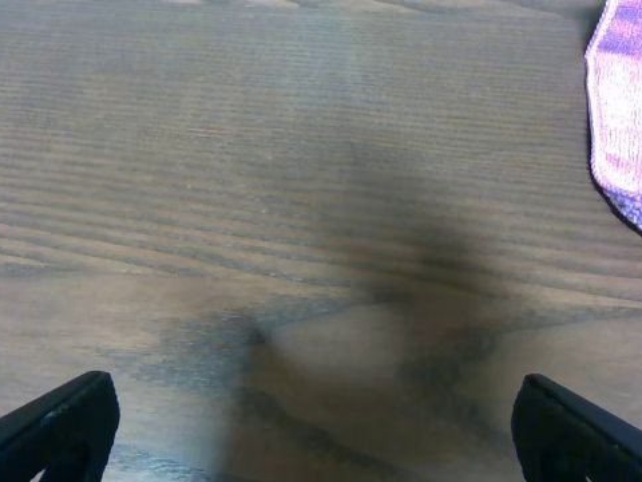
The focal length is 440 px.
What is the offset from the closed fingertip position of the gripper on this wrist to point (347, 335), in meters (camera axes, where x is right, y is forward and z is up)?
(0.014, 0.083, -0.005)

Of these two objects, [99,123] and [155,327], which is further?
[99,123]

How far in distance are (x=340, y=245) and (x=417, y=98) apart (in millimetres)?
96

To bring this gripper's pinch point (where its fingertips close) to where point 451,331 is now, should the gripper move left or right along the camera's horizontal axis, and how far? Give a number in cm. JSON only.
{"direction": "right", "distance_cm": 5.7}

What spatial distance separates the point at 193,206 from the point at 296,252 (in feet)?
0.179

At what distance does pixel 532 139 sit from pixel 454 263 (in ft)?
0.272

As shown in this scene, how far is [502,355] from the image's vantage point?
17.5cm

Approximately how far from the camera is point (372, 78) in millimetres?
239

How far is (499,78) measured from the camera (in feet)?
0.783

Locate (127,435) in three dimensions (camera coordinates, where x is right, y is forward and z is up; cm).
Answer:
(-7.3, 16.2, -7.4)

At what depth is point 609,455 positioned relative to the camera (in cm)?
6.6

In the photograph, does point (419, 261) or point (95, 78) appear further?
point (95, 78)

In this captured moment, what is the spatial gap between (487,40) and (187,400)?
0.246 m

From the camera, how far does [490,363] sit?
0.569 feet

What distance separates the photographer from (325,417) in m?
0.165

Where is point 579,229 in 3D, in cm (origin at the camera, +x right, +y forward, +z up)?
(11.7, 19.9, 0.5)

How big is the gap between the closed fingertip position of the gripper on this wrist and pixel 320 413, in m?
0.077

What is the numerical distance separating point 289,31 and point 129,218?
14.5 cm

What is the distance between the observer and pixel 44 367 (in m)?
0.172

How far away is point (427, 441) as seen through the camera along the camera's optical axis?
0.529ft

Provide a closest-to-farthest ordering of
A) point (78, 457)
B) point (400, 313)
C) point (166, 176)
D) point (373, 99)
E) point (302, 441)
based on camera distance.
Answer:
point (78, 457)
point (302, 441)
point (400, 313)
point (166, 176)
point (373, 99)

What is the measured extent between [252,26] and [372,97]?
8.9cm

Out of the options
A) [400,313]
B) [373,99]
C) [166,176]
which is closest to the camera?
[400,313]

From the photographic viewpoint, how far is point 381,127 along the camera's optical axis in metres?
0.224

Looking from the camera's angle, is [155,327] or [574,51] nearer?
[155,327]

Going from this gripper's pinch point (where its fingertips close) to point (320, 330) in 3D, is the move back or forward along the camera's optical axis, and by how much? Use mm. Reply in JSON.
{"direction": "forward", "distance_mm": 84}

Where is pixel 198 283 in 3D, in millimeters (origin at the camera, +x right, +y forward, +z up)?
(-53, 188, -18)
